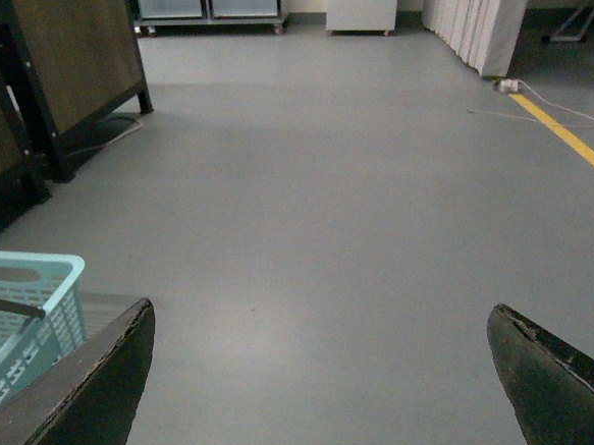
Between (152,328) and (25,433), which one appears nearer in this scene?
(25,433)

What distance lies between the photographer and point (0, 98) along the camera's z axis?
101.8cm

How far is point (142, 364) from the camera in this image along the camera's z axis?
89 millimetres

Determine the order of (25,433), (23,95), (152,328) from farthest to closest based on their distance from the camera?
(23,95) → (152,328) → (25,433)

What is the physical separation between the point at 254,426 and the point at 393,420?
0.704 feet

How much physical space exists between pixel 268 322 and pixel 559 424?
2.423 ft

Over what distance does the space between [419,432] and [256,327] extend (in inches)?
13.16

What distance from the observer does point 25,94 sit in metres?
1.10

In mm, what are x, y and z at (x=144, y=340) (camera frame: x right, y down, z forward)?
(-35, 27, 90)

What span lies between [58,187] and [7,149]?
226 millimetres

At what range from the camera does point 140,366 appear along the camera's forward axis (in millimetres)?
88

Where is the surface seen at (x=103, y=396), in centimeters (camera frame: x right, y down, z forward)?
(-3.6, 3.3, 7.4)

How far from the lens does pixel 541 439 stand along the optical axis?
3.27 inches

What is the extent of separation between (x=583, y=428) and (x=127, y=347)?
0.286 ft

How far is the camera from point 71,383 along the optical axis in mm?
68

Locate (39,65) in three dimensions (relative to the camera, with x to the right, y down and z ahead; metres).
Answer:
(-0.730, -0.445, 1.124)

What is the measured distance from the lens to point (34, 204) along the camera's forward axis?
117.1 centimetres

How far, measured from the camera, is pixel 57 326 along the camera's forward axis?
0.56 m

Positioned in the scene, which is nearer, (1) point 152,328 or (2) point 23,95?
(1) point 152,328

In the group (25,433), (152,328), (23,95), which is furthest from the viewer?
(23,95)

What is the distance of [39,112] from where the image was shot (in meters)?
1.13

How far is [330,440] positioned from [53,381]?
61.4cm
